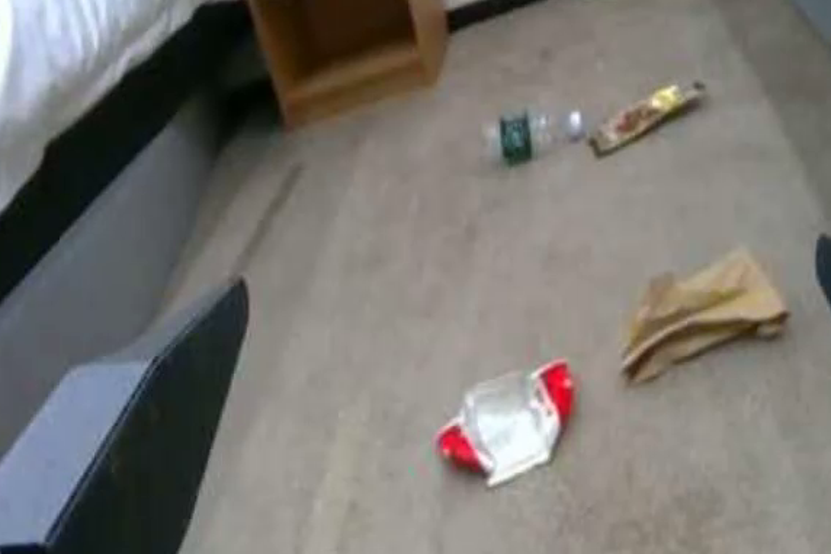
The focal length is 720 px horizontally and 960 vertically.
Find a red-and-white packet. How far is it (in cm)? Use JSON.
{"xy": [506, 422], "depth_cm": 77.4}
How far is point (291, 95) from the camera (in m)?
1.839
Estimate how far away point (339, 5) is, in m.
2.040
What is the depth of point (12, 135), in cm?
100.8
